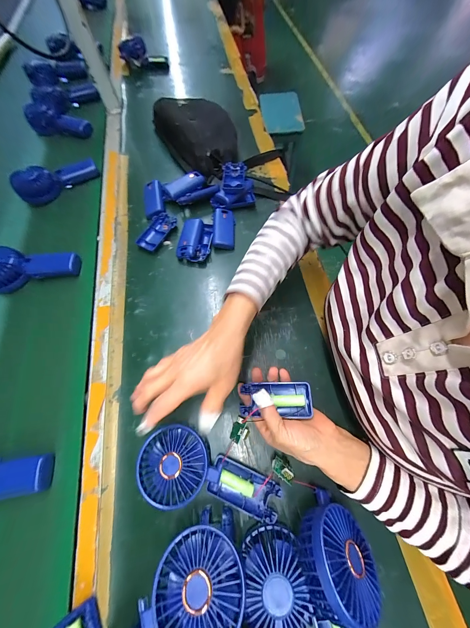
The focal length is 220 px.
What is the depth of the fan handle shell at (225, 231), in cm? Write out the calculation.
Endpoints: (224, 209), (223, 250)
Actual span: about 8.3 cm
Span in the image = sqrt((224 - 223)^2 + (250 - 209)^2) = 41 px
Distance = focal length * actual span / span in the image = 220 * 8.3 / 41 = 44.5 cm
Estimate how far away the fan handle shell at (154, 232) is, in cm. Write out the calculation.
Endpoints: (170, 215), (142, 249)
Actual span: about 9.0 cm
Span in the image = sqrt((170 - 142)^2 + (249 - 215)^2) = 44 px
Distance = focal length * actual span / span in the image = 220 * 9.0 / 44 = 45.0 cm
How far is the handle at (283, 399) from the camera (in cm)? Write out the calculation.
Endpoints: (239, 405), (312, 405)
Actual span: about 9.9 cm
Span in the image = 312 - 239 = 73 px
Distance = focal length * actual span / span in the image = 220 * 9.9 / 73 = 29.8 cm
